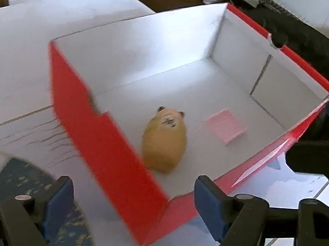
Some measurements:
- camera depth of the black bin at (320, 59) (inches): 21.2
- the tan hamster-shaped figurine at (164, 144) grasp width (inches): 1.9
- sensor-to-tan hamster-shaped figurine at (164, 144) distance (inches): 12.2
- longest extent of the tan hamster-shaped figurine at (164, 144) (inches): 2.8
